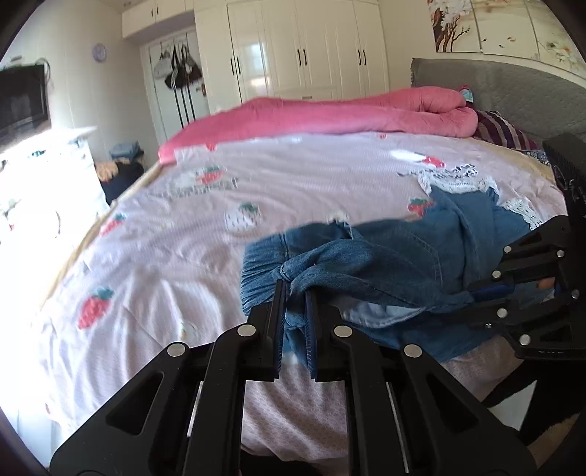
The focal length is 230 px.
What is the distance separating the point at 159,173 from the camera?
73.7 centimetres

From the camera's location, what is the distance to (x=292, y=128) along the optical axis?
2.440 ft

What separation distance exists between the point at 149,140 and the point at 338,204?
10.633 ft

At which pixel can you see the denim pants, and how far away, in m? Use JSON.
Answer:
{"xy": [385, 264], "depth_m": 0.125}

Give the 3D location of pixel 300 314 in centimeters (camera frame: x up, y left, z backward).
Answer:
(-4.0, -0.4, -11.3)

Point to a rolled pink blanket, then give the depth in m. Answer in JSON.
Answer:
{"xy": [330, 113], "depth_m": 0.746}

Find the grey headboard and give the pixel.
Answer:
(514, 95)

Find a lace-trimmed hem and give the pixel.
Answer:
[458,183]

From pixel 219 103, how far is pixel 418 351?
2915mm

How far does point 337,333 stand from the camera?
0.08 meters

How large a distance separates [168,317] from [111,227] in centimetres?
30.7

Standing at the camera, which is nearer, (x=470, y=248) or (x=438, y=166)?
(x=470, y=248)

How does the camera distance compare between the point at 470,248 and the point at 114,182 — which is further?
the point at 114,182

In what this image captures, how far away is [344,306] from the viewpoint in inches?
4.65

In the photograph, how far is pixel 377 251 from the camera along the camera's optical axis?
0.418 feet

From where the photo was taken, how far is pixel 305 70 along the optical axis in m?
2.20

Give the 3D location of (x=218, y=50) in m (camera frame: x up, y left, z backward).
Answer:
(2.165, 0.868, -1.845)

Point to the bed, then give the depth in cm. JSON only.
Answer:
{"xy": [183, 256], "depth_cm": 28.6}

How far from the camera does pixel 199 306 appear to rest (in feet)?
0.70

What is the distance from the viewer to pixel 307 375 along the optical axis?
0.515ft

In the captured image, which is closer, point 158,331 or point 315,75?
point 158,331

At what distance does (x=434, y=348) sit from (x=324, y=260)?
9.1 centimetres
